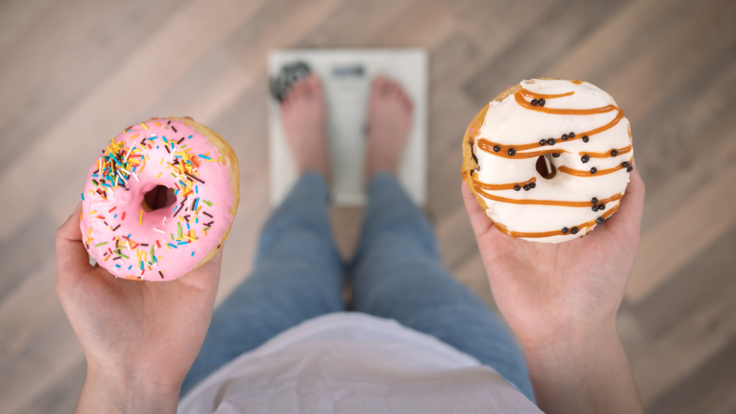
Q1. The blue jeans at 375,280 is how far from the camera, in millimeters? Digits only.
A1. 734

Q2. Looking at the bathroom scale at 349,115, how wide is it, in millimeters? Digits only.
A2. 303

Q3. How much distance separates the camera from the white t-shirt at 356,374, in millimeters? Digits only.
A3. 516

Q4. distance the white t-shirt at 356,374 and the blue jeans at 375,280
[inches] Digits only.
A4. 9.0

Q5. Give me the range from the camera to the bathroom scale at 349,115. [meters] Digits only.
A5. 1.040

